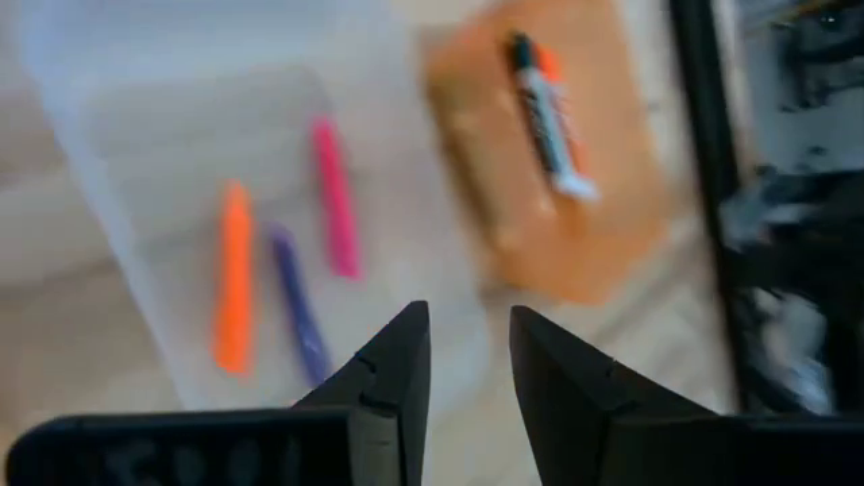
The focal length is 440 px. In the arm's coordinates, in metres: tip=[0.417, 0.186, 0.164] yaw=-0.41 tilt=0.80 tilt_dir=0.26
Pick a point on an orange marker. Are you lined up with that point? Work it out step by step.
Orange marker: at (232, 346)
Going straight down, the gripper lands at: (279, 310)
Gap right in the picture ≈ -0.022 m
Gap up in the picture ≈ -0.016 m
Picture right, in the arm's axes = (cos(yaw), sin(yaw)) = (cos(-0.41), sin(-0.41)) = (0.917, -0.399)
Picture up, in the arm's axes = (-sin(yaw), cos(yaw)) = (0.399, 0.917)
Move = gap right × picture right + gap up × picture up = -0.022 × (0.917, -0.399) + (-0.016) × (0.399, 0.917) = (-0.027, -0.006) m
Goal = tip + move = (0.417, 0.186) + (-0.027, -0.006) = (0.390, 0.180) m
Distance to move = √((-0.027)² + (-0.006)²) = 0.028 m
Lined up (within 0.02 m)? 0.028 ≥ 0.02, so no
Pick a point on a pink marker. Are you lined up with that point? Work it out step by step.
Pink marker: at (338, 197)
Going straight down, the gripper lands at: (279, 310)
Gap right in the picture ≈ 0.026 m
Gap up in the picture ≈ 0.060 m
Picture right, in the arm's axes = (cos(yaw), sin(yaw)) = (cos(-0.41), sin(-0.41)) = (0.917, -0.399)
Picture up, in the arm's axes = (-sin(yaw), cos(yaw)) = (0.399, 0.917)
Move = gap right × picture right + gap up × picture up = 0.026 × (0.917, -0.399) + 0.060 × (0.399, 0.917) = (0.048, 0.045) m
Goal = tip + move = (0.417, 0.186) + (0.048, 0.045) = (0.465, 0.231) m
Distance to move = √(0.048² + 0.045²) = 0.066 m
Lined up (within 0.02 m)? 0.066 ≥ 0.02, so no
